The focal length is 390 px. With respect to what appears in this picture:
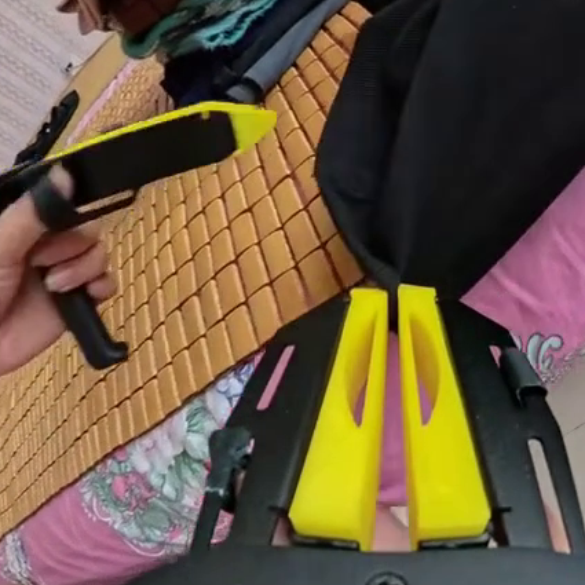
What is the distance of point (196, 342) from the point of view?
1.079 ft

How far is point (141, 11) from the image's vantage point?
13.26 inches

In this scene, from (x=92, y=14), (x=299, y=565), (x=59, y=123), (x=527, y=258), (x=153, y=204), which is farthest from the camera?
(x=59, y=123)

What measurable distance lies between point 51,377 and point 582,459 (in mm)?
856

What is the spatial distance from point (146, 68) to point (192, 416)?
796mm

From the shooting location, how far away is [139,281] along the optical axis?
42.4cm

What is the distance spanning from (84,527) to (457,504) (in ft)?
1.68

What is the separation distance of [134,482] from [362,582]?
37.6cm

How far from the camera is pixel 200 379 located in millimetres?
314

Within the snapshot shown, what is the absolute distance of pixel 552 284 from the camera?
179 mm

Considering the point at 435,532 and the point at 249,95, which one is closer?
the point at 435,532

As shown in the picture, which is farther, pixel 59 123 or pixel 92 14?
pixel 59 123

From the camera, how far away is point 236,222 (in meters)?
0.34

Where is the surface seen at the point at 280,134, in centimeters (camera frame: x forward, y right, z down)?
(34.9, -1.6, -14.7)

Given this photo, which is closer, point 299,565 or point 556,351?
point 299,565

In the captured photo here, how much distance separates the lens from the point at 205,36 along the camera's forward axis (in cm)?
35.2

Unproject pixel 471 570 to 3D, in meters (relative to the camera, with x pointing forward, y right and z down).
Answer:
(0.042, 0.023, 0.040)

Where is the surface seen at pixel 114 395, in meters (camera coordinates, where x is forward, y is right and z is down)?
(0.394, -0.193, 0.107)

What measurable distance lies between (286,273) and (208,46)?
263 millimetres

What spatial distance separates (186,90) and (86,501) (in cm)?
49.4

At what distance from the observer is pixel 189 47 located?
0.39 meters

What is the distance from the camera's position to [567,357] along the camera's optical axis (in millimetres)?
191

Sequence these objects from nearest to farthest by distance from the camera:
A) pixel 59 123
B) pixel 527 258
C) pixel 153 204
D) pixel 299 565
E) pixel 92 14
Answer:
pixel 299 565, pixel 527 258, pixel 92 14, pixel 153 204, pixel 59 123
